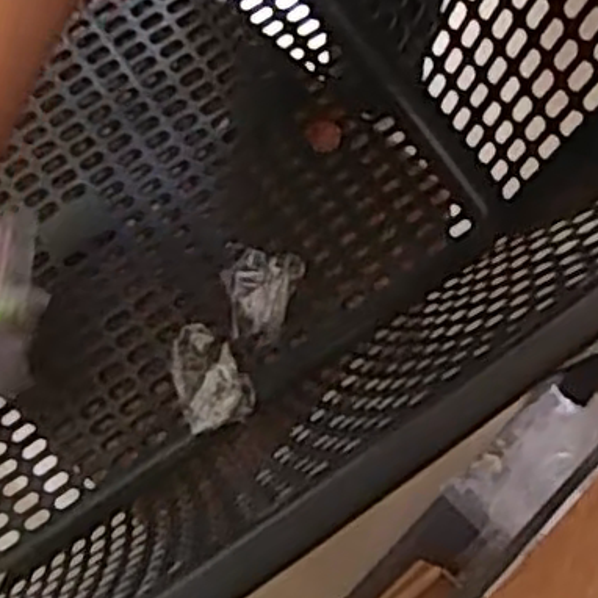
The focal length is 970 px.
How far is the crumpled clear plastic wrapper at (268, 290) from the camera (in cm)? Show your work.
Opposite edges: (263, 249), (263, 345)
True span ~ 5.7 cm
Apparent span = 345 - 249 = 96 px
Distance = focal length * true span / apparent span = 970 * 5.7 / 96 = 57.6 cm
